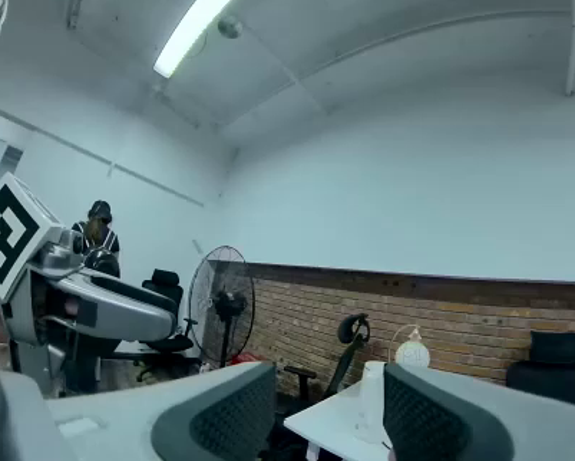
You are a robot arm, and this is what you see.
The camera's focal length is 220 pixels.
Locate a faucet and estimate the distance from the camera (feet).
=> Not found
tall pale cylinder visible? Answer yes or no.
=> Yes
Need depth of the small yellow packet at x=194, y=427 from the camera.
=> Not found
